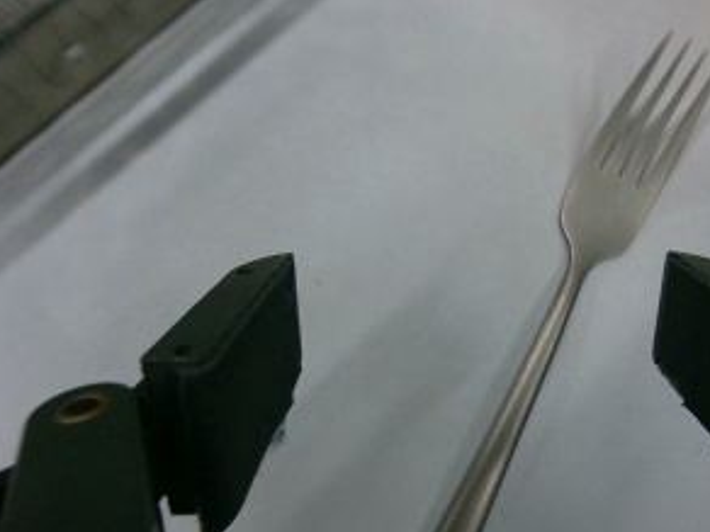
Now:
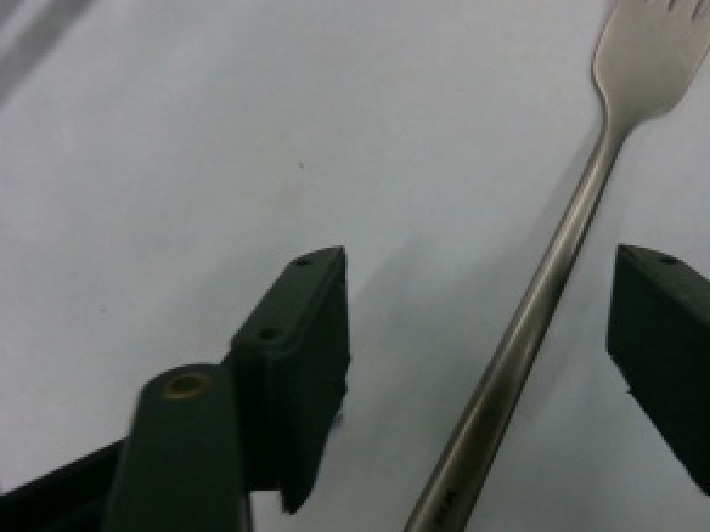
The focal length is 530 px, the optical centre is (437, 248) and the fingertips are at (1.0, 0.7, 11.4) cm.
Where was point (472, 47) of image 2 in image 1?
[464, 195]
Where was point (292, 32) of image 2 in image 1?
[318, 173]
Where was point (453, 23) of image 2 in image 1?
[449, 175]
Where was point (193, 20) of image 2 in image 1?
[238, 159]
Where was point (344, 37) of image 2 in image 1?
[360, 180]
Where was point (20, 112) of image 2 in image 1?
[81, 224]
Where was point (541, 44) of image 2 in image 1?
[519, 197]
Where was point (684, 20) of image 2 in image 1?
[631, 185]
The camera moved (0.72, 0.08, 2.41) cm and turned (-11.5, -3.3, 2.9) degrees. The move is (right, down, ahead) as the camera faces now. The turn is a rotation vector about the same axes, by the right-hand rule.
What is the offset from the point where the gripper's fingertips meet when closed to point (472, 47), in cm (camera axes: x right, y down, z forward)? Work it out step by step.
In image 1: (464, 195)
Lens distortion: small
With the camera's turn undone = (464, 195) rotated by (11.5, 3.3, -2.9) degrees = (491, 81)
Parallax in y = 81 − 47 = 34 px
Pixels from centre = 81 − 248 = -167 px
Depth = (focal length × move down − pixels from centre × move ahead) ÷ parallax = (530 × 0.08 − (-167) × 2.41) ÷ 34 = (42.4 − (-402.47)) ÷ 34 = 444.87 ÷ 34 = 13.1 cm
Right of the camera = (x − centre x) × depth ÷ focal length = (472 − 437) × 13.1 ÷ 530 = 0.9 cm
Down from the camera = (y − centre y) × depth ÷ focal length = (47 − 248) × 13.1 ÷ 530 = -5.0 cm
Offset = (right, down, depth) − fingertips = (0.9, -5.0, 13.1) − (1.0, 0.7, 11.4) = (-0.1, -5.7, 1.7) cm
Between the fingers? no
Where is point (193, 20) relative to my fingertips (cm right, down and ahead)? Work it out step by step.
In image 1: (238, 159)
Lens distortion: small
With the camera's turn undone = (238, 159) rotated by (11.5, 3.3, -2.9) degrees = (255, 57)
Parallax in x = 255 − 193 = 62 px
Pixels from centre = 255 − 437 = -182 px
Depth = (focal length × move right − pixels from centre × move ahead) ÷ parallax = (530 × 0.72 − (-182) × 2.41) ÷ 62 = (381.6 − (-438.62)) ÷ 62 = 820.22 ÷ 62 = 13.2 cm
Right of the camera = (x − centre x) × depth ÷ focal length = (193 − 437) × 13.2 ÷ 530 = -6.1 cm
Down from the camera = (y − centre y) × depth ÷ focal length = (20 − 248) × 13.2 ÷ 530 = -5.7 cm
Offset = (right, down, depth) − fingertips = (-6.1, -5.7, 13.2) − (1.0, 0.7, 11.4) = (-7.1, -6.4, 1.8) cm
Between the fingers? no
